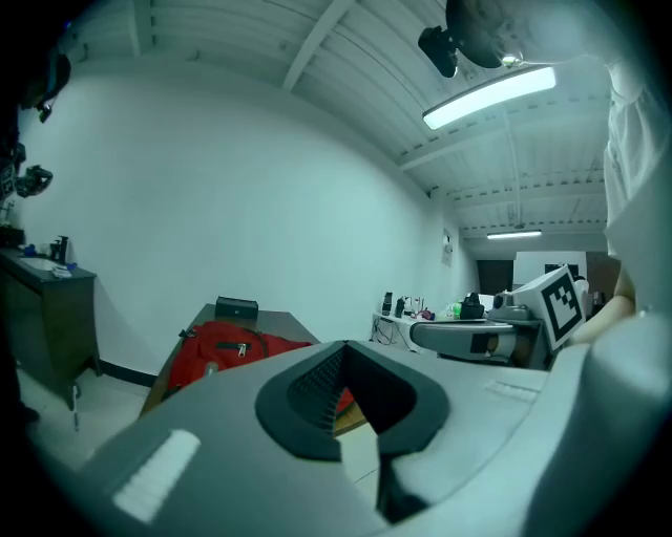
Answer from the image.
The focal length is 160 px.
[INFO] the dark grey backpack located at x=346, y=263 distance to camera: no dark grey backpack in view
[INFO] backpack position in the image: x=227, y=345
